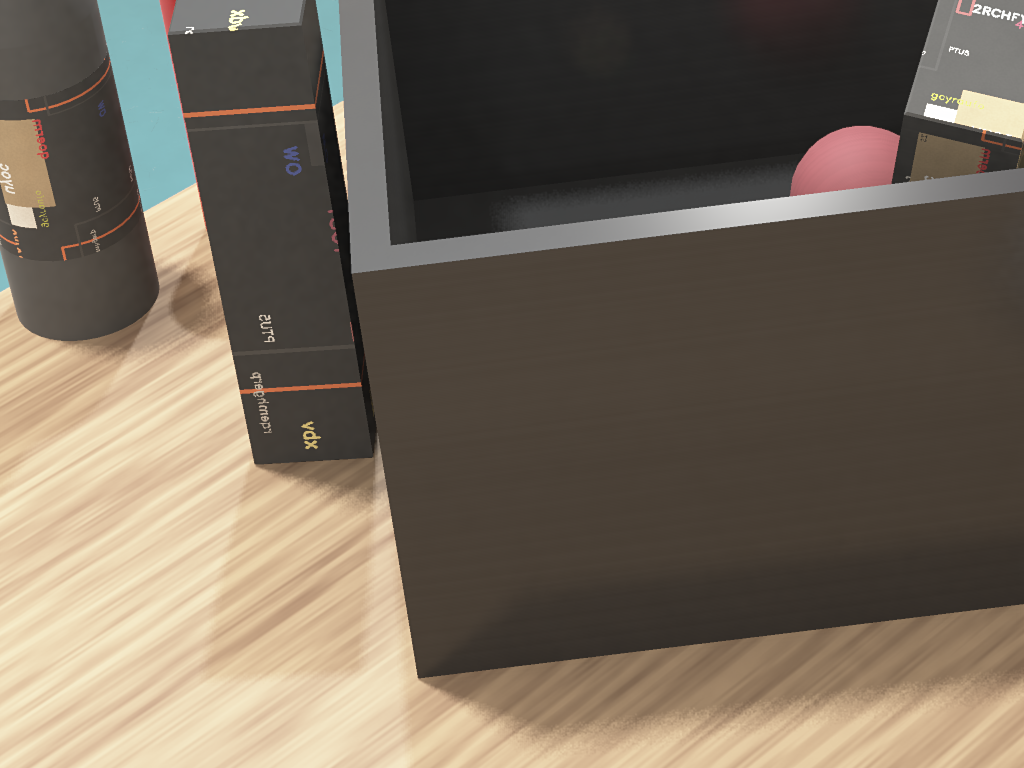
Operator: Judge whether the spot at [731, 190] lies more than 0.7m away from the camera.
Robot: Yes.
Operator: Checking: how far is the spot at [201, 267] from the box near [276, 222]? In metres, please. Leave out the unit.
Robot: 0.184
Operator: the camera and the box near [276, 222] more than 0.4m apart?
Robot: Yes.
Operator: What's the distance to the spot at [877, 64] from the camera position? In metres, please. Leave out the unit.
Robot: 1.093
